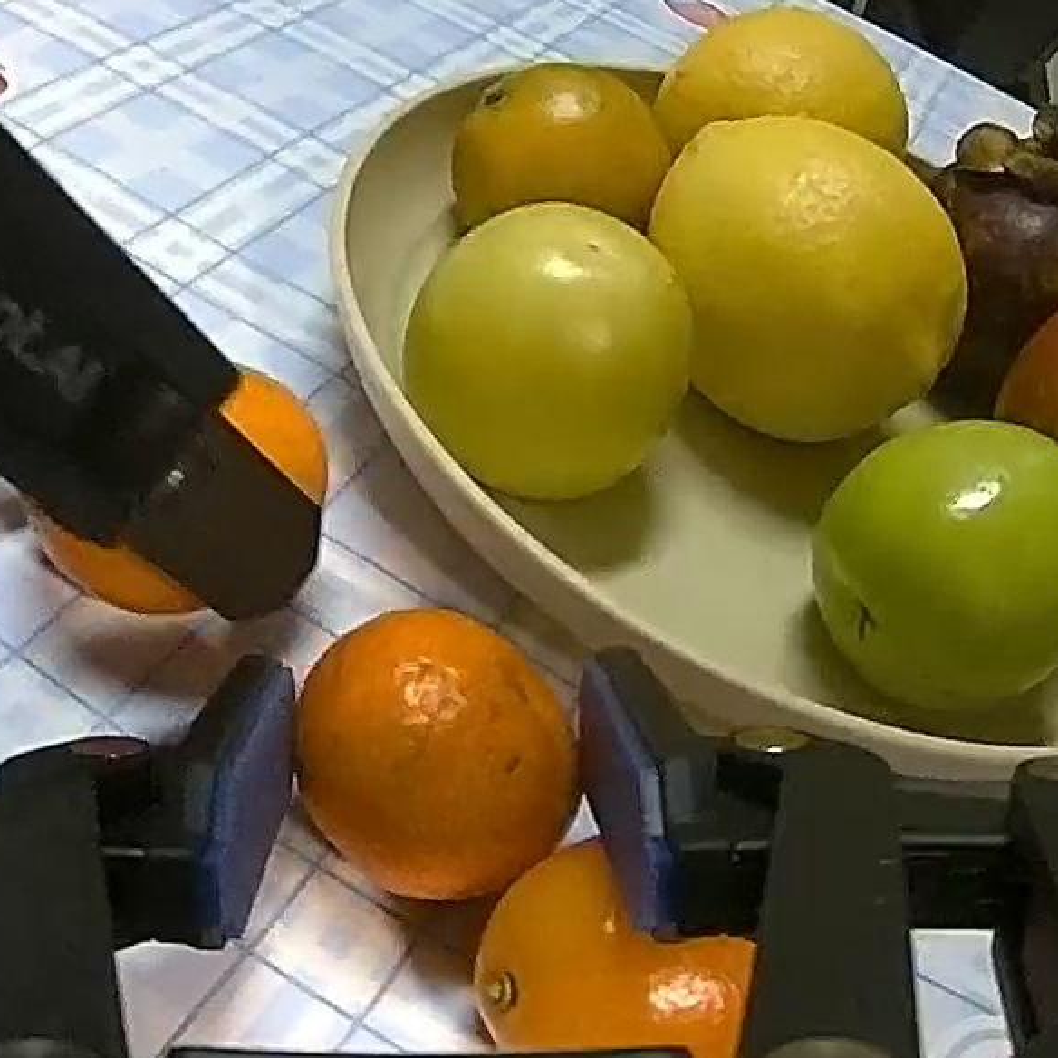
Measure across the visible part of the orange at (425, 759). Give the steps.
True size ≈ 2.8 cm
Endpoints: (328, 841), (534, 669)
Size in pixels = √((534 − 328)² + (841 − 669)²) = 268 px
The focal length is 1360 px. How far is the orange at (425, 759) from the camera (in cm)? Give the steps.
Distance from the camera = focal length × true size / size in pixels = 1360 × 2.8 / 268 = 14.2 cm
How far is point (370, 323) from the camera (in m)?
0.223
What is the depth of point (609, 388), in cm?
19.2
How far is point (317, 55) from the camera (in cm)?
32.2
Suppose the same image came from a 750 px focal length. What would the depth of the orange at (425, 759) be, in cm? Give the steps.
Distance from the camera = focal length × true size / size in pixels = 750 × 2.8 / 268 = 7.8 cm
